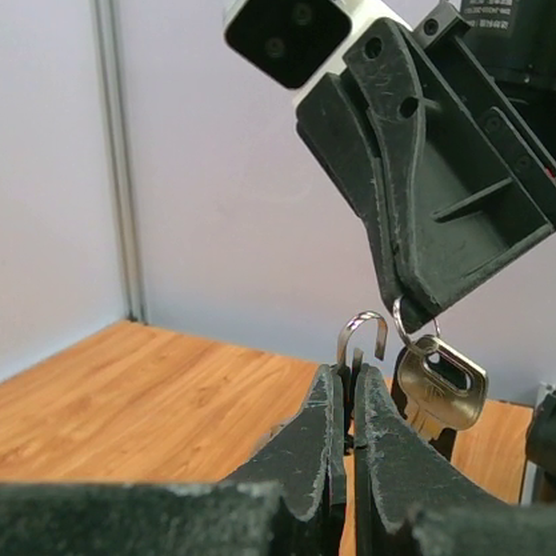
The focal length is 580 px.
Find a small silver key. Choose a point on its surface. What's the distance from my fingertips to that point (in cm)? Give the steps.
Where the fingertips would meet: pixel (349, 378), depth: about 14.9 cm
Small silver key: pixel (444, 386), depth: about 14.4 cm
Forward = object depth - fingertip depth = 14.4 - 14.9 = -0.5 cm
Right of the fingertips: about 2.4 cm
Down from the fingertips: about 0.1 cm
Straight-line distance = sqrt(forward^2 + right^2 + down^2) = sqrt((-0.5)^2 + 2.4^2 + 0.1^2) = 2.5 cm
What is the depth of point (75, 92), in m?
0.864
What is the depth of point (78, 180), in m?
0.900
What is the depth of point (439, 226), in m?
0.175
